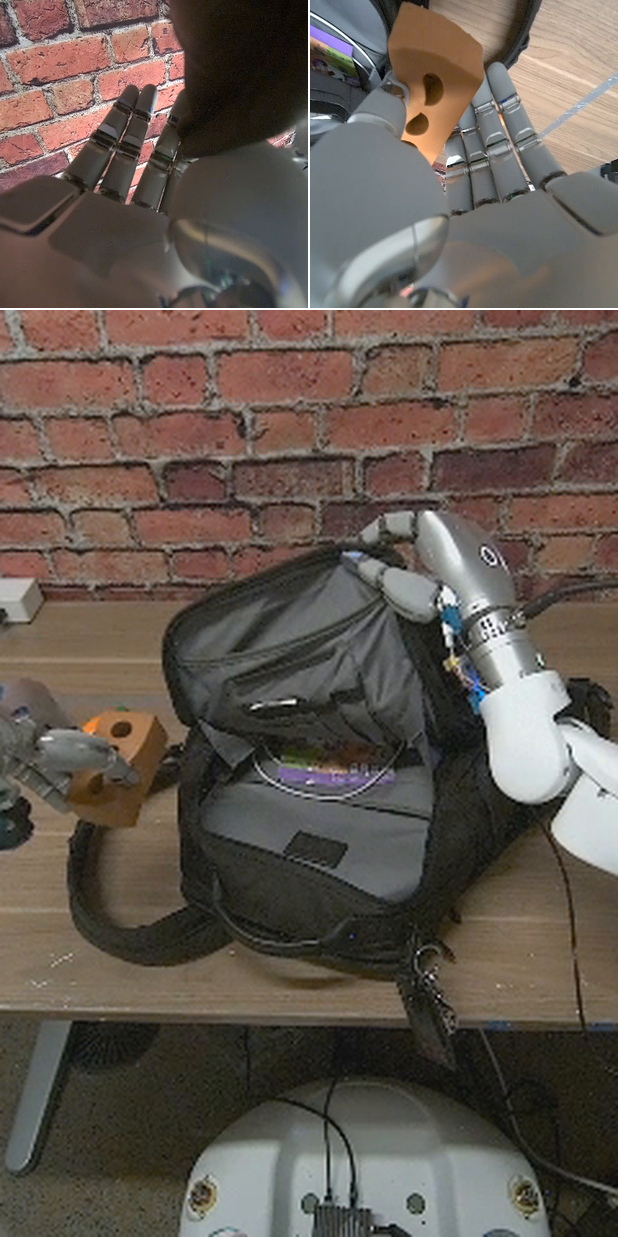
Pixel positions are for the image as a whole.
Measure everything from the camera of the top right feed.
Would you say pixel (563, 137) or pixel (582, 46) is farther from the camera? pixel (563, 137)
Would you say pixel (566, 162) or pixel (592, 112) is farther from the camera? pixel (566, 162)
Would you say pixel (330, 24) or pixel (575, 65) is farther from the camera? pixel (575, 65)
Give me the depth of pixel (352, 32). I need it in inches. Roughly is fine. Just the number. 10
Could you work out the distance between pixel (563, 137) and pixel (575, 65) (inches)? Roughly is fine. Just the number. 8
